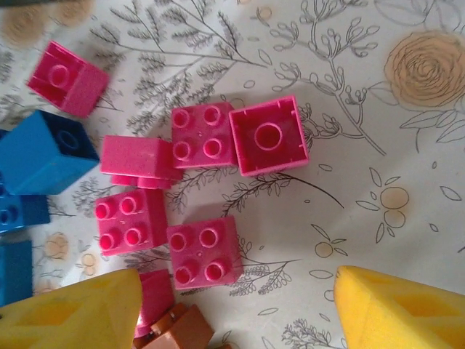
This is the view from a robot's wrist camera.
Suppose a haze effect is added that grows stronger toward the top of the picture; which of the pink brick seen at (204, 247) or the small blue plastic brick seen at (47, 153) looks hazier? the small blue plastic brick
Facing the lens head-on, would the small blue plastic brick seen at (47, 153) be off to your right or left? right
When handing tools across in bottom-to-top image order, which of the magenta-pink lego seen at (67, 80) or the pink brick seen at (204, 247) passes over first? the pink brick
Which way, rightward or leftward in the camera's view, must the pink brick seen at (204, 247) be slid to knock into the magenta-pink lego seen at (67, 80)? leftward
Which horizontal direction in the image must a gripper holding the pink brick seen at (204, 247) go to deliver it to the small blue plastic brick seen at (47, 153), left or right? left
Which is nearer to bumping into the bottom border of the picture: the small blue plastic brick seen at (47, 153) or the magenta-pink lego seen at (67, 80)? the small blue plastic brick
